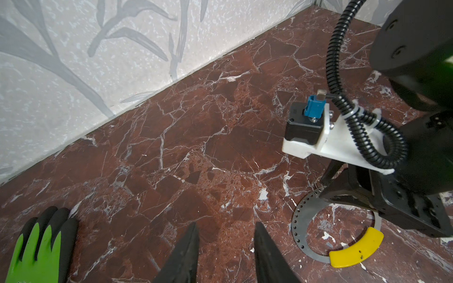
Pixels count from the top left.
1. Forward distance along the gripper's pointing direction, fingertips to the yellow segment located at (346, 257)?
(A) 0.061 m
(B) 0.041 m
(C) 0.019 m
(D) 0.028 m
A
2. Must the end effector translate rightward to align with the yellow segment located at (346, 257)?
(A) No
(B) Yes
B
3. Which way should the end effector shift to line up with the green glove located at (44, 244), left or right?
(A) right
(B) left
B
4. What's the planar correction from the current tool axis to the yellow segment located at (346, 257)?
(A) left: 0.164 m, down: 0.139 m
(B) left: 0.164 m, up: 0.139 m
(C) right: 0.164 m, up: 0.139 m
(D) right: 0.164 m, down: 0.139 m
D
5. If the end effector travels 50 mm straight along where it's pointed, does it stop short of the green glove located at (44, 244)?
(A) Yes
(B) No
A
